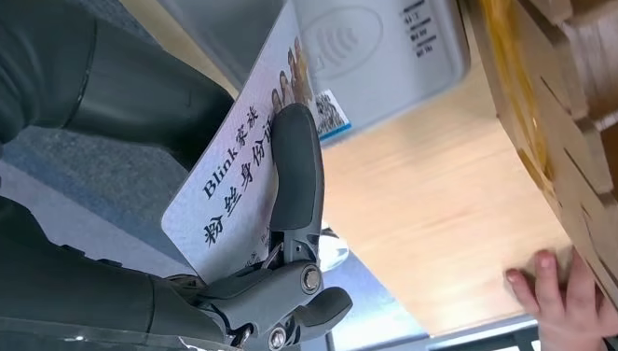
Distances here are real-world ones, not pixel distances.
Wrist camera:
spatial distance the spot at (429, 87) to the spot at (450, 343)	3.303m
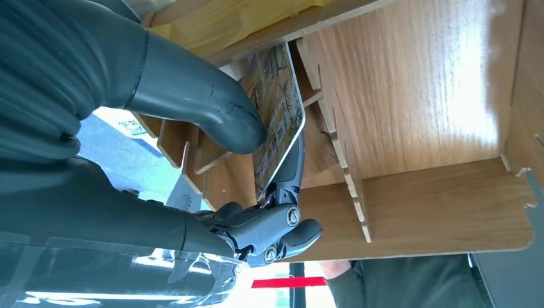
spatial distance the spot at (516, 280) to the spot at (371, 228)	0.148m
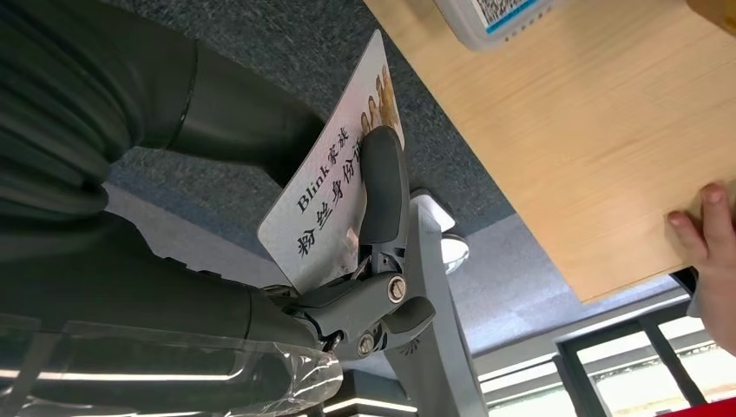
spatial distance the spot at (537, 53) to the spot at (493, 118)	0.046m
